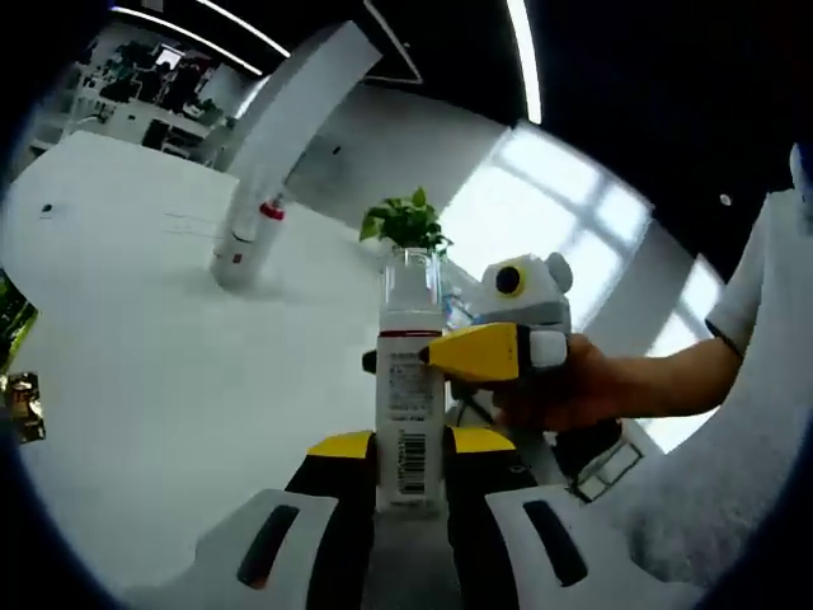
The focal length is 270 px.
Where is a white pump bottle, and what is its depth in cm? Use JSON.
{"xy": [409, 381], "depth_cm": 10.0}
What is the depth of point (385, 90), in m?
2.850
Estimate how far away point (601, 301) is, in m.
1.959
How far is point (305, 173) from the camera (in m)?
3.170
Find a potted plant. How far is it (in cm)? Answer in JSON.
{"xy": [404, 225], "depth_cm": 106.6}
